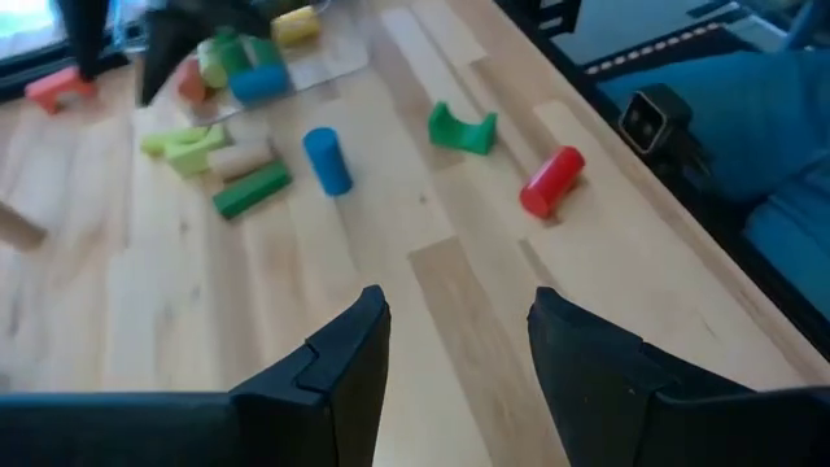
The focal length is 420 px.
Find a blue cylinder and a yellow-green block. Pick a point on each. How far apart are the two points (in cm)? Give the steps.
Blue cylinder: at (320, 143), depth ≈ 35.3 cm
Yellow-green block: at (186, 155), depth ≈ 41.5 cm
Gap in the image plane ≈ 14.9 cm
Depth gap = 41.5 - 35.3 = 6.2 cm
Straight-line distance = √(gap in the image plane² + depth gap²) = √(14.9² + 6.2²) = 16.1 cm
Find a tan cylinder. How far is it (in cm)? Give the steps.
Position in the image: (235, 161)
Opposite edges: (211, 168), (271, 149)
Size in pixels = √((271 - 211)² + (168 - 149)²) = 63 px
Real size ≈ 6.0 cm
Depth = focal length × real size / size in pixels = 420 × 6.0 / 63 = 40.0 cm
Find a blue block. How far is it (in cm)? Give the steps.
Position in the image: (261, 83)
Opposite edges: (233, 92), (288, 75)
Size in pixels = √((288 - 233)² + (92 - 75)²) = 58 px
Real size ≈ 6.5 cm
Depth = focal length × real size / size in pixels = 420 × 6.5 / 58 = 47.1 cm
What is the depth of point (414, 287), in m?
0.34
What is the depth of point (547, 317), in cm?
9.1
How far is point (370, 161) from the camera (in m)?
0.42
